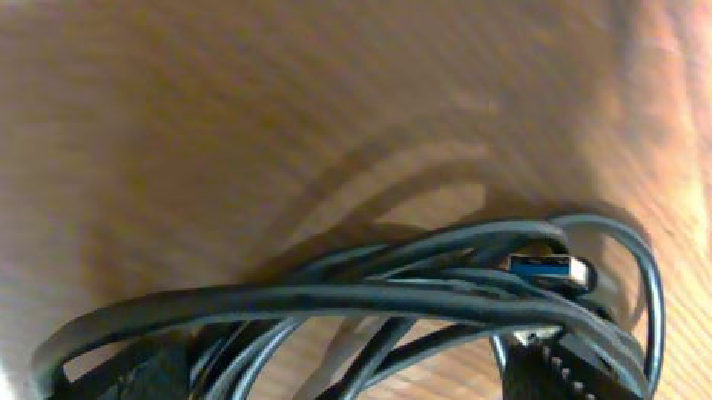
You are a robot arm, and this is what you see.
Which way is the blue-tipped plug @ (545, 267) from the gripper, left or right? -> right
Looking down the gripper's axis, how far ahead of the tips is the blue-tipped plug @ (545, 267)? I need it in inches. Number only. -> 1.0
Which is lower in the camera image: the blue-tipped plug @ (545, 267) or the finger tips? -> the finger tips
